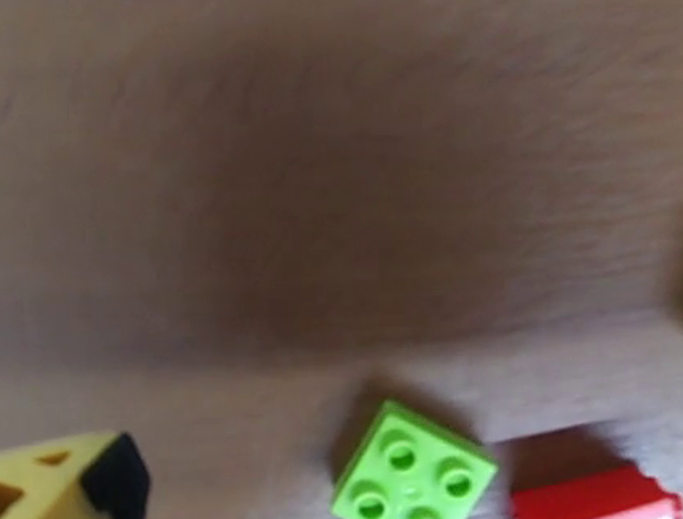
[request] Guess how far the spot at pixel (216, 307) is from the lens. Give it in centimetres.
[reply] about 18.3 centimeters
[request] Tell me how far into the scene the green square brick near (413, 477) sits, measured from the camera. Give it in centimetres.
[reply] about 16.2 centimeters
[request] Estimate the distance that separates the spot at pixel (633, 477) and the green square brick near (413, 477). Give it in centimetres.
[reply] about 6.4 centimeters
